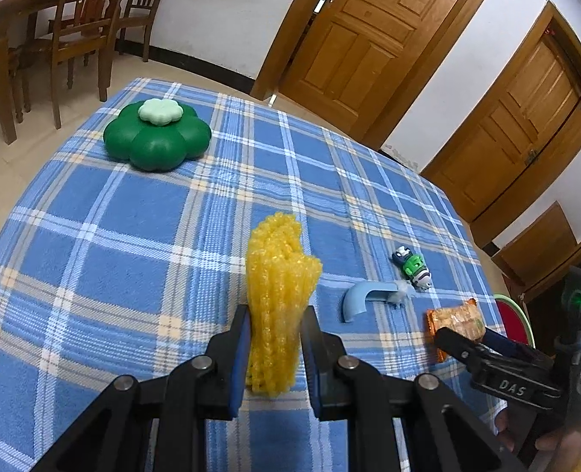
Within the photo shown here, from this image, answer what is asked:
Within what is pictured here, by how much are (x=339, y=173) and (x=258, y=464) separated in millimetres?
288

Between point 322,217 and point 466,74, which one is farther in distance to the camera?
point 466,74

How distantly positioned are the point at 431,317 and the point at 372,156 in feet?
0.869

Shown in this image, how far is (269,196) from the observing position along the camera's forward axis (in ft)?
0.729

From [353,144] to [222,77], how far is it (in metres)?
1.713

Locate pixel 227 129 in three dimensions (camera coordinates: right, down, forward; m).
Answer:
(-0.067, -0.116, 0.264)

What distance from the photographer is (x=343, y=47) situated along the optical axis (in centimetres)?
152.3

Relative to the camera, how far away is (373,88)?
162.8cm

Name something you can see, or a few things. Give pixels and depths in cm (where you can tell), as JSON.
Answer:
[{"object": "blue plaid tablecloth", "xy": [111, 262], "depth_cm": 13.0}, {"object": "packet", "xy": [455, 320], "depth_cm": 20.3}, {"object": "yellow foam net", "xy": [280, 279]}]

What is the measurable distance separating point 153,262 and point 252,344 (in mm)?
80

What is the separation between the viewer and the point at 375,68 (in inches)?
60.23

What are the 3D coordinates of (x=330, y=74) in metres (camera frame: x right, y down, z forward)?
(0.314, -1.217, 1.692)

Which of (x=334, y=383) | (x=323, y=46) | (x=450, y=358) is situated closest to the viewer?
(x=334, y=383)

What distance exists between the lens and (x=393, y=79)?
1.506 metres

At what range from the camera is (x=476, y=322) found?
21.0cm

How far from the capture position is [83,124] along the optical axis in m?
0.181

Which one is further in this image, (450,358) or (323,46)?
(323,46)

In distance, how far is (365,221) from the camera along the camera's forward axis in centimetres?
26.1
